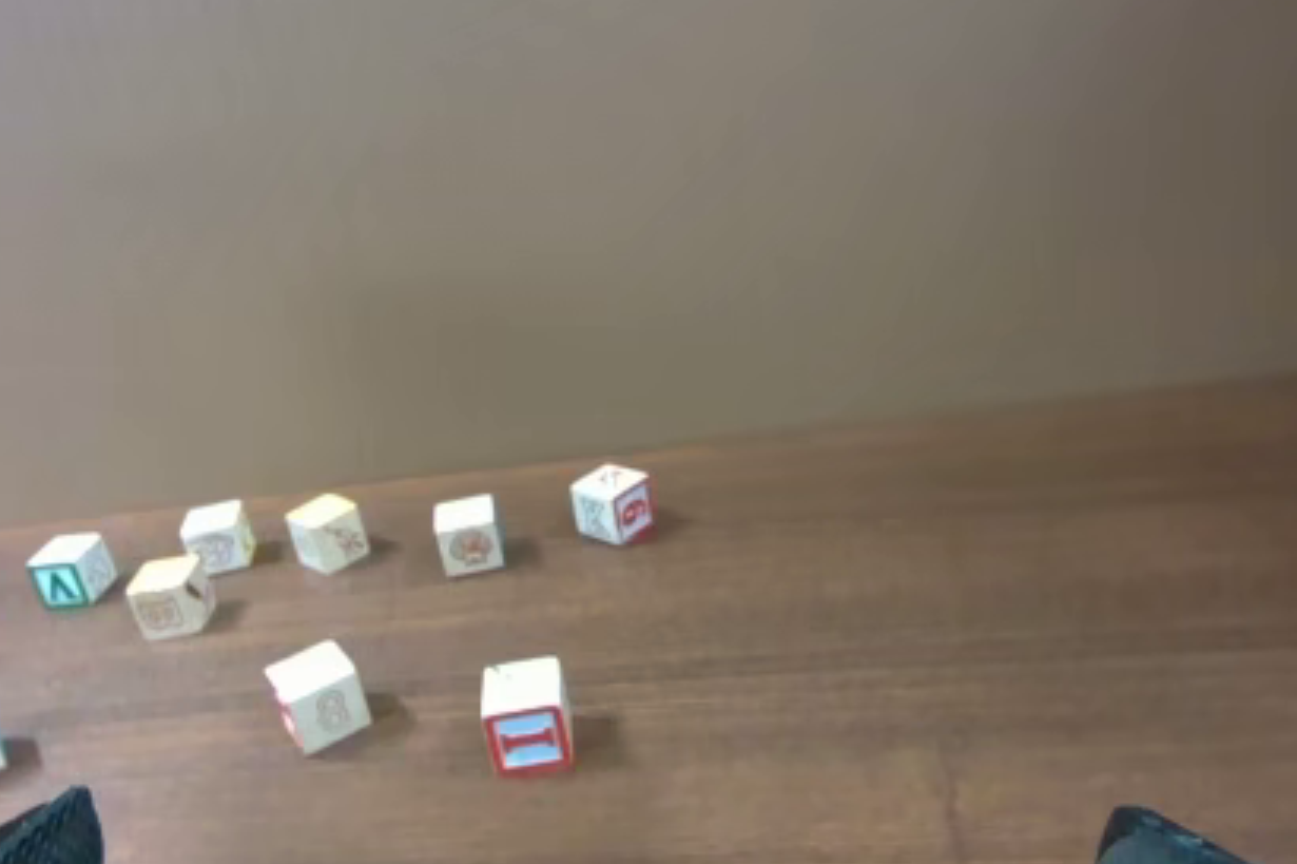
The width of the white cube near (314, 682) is 0.030 m.
